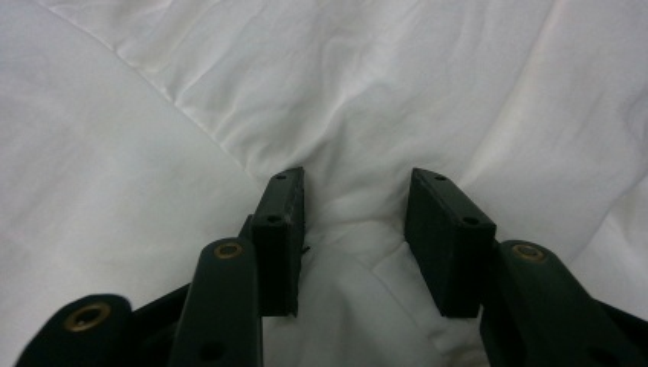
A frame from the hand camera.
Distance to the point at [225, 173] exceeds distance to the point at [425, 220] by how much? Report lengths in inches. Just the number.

2

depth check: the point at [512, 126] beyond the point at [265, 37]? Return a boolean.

False

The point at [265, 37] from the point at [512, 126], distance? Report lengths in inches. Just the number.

4

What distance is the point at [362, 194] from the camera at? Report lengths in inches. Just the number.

5

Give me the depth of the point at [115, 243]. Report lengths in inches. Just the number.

5

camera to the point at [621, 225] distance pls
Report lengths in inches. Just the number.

4

